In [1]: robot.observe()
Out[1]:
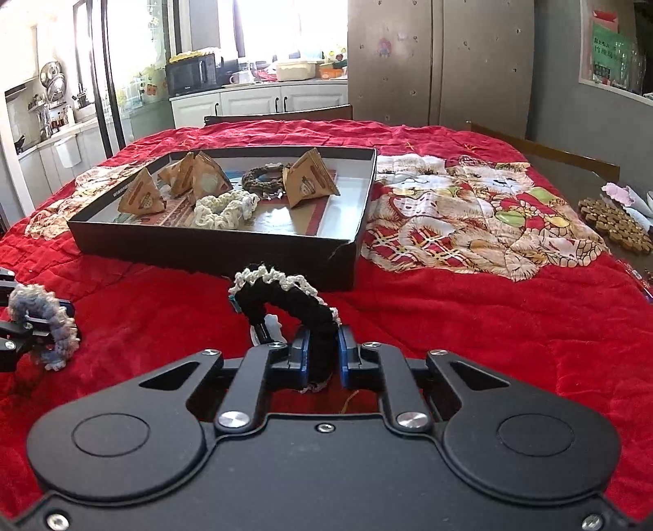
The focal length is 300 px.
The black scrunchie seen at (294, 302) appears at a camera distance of 5 inches.
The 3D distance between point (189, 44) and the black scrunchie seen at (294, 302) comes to 106 inches.
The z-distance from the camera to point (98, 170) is 20 inches.
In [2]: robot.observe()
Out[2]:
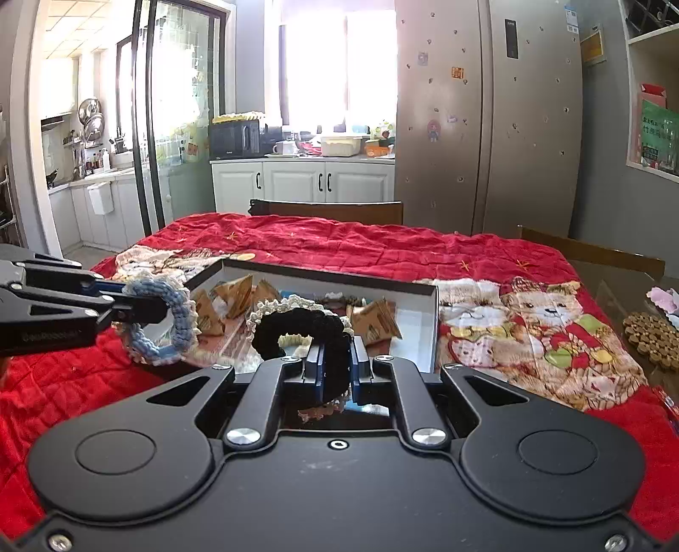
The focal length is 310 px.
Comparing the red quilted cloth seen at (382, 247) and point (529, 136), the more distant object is point (529, 136).
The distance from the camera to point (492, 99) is 45 inches.
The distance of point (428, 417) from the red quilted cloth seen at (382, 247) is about 22 inches.
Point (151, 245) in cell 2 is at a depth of 25 inches.
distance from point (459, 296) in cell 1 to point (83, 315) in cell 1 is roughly 12 inches
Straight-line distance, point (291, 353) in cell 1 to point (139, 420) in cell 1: 2 inches.
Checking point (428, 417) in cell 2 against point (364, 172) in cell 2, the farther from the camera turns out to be point (364, 172) in cell 2.
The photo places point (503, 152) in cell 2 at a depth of 48 inches.
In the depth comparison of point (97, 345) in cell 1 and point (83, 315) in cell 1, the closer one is point (97, 345) in cell 1.
